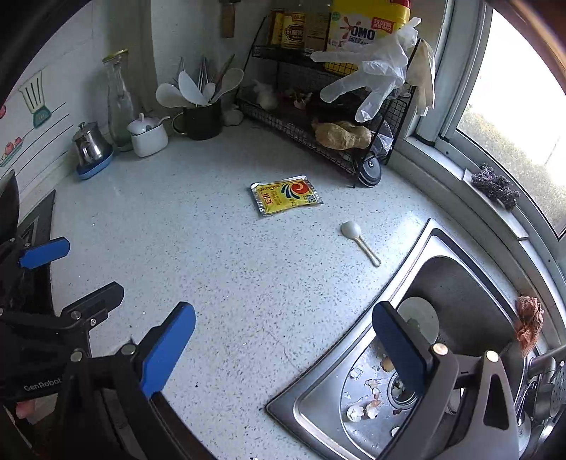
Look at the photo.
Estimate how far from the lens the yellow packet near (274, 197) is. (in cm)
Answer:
about 33.1 cm
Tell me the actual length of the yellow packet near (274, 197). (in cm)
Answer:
about 9.8 cm
